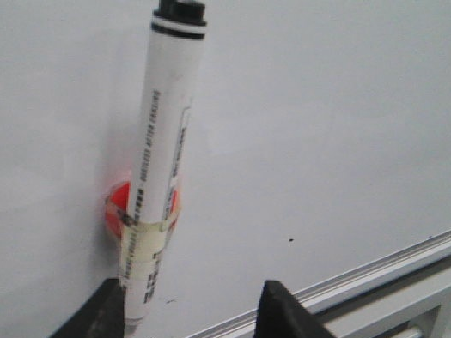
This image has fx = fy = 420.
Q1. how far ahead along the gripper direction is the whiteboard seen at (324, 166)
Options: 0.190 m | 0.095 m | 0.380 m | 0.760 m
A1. 0.095 m

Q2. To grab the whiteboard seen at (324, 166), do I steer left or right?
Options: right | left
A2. right

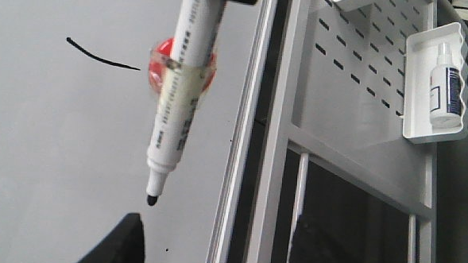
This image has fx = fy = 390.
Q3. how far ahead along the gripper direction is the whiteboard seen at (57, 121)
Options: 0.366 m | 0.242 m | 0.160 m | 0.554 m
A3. 0.160 m

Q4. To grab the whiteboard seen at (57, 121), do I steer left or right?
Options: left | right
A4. left

